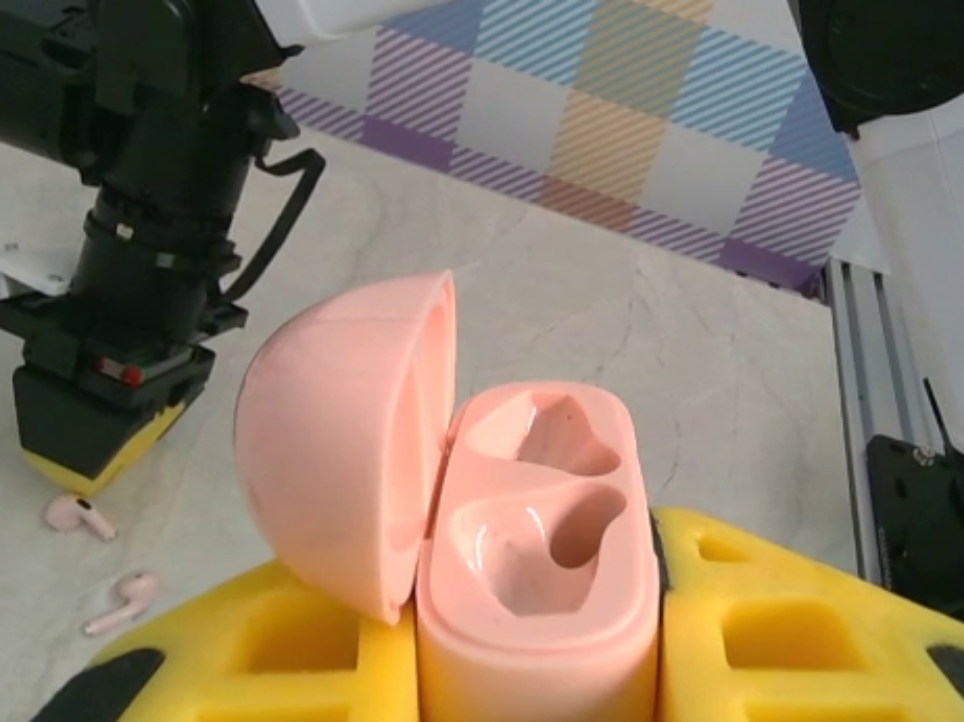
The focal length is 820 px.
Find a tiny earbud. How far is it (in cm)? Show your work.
Position in the image: (69, 510)
Edge pixels: (45, 509), (106, 520)
Size in the image = √((106 - 45)² + (520 - 509)²) = 62 px
Physical size ≈ 2.8 cm
Distance = focal length · physical size / size in the image = 820 · 2.8 / 62 = 37.0 cm
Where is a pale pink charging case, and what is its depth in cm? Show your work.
Position in the image: (514, 503)
Edge pixels: (276, 554), (644, 491)
Size in the image = √((644 - 276)² + (554 - 491)²) = 373 px
Physical size ≈ 3.4 cm
Distance = focal length · physical size / size in the image = 820 · 3.4 / 373 = 7.5 cm
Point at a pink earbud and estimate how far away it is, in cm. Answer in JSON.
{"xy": [138, 587], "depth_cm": 35.9}
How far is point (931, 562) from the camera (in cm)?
44.3
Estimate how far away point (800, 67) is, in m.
0.650
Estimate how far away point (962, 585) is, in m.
0.427
